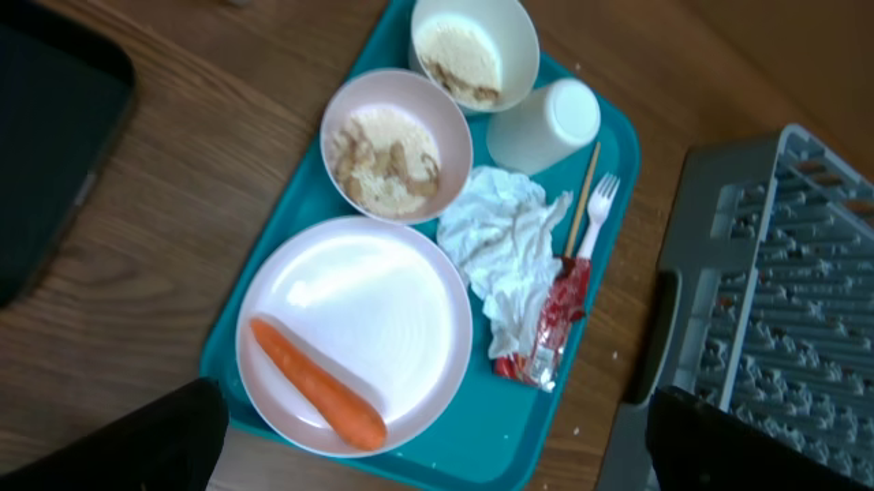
**Question:** To reach the carrot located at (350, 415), how far do I go left or right, up or down, forward or back?
(a) right: 2.6 in, then down: 7.2 in, then forward: 6.6 in
(b) left: 2.6 in, then up: 7.2 in, then forward: 6.6 in
(c) right: 2.6 in, then up: 7.2 in, then forward: 6.6 in
(d) left: 2.6 in, then down: 7.2 in, then forward: 6.6 in
**Answer:** (d) left: 2.6 in, then down: 7.2 in, then forward: 6.6 in

**Question:** Relative to my fingertips, how far to the side is the red wrapper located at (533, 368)?
(a) right: 3.3 in
(b) left: 3.3 in
**Answer:** (a) right: 3.3 in

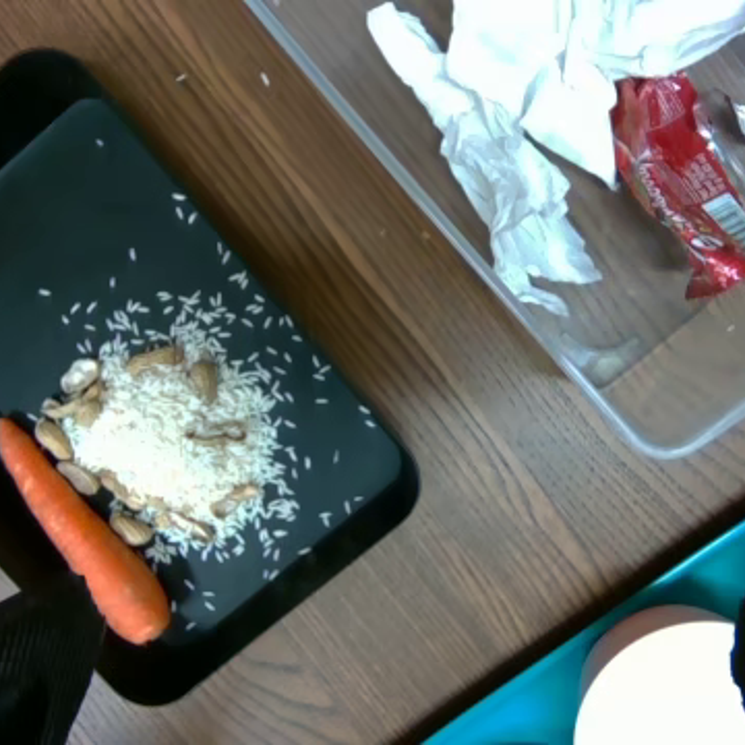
**Question:** To reach the black tray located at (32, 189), how far do I go left or right, up or down, forward or back?
(a) left: 7.5 in, then up: 0.4 in, then forward: 10.4 in
(b) right: 7.5 in, then up: 0.4 in, then forward: 10.4 in
**Answer:** (a) left: 7.5 in, then up: 0.4 in, then forward: 10.4 in

**Question:** Relative to my fingertips, how far to the side is the carrot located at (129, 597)?
(a) right: 5.6 in
(b) left: 5.6 in
**Answer:** (b) left: 5.6 in

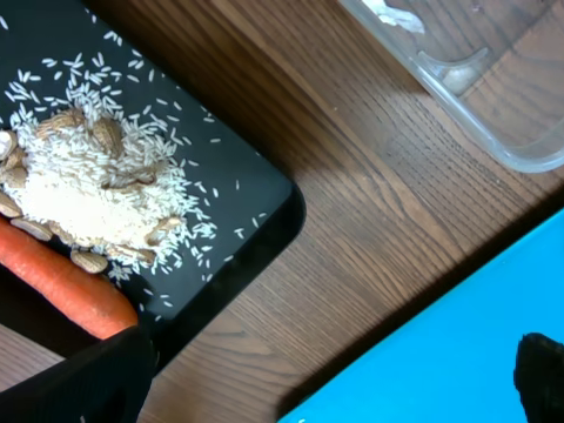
**Question:** To reach the teal tray located at (432, 376), how far do I go left or right, up or down, forward or back?
(a) right: 3.1 in, then up: 7.2 in, then forward: 5.8 in
(b) right: 3.1 in, then down: 7.2 in, then forward: 5.8 in
(c) left: 3.1 in, then down: 7.2 in, then forward: 5.8 in
(d) left: 3.1 in, then up: 7.2 in, then forward: 5.8 in
**Answer:** (b) right: 3.1 in, then down: 7.2 in, then forward: 5.8 in

**Question:** Relative to my fingertips, how far to the side is the carrot?
(a) right: 6.3 in
(b) left: 6.3 in
**Answer:** (b) left: 6.3 in

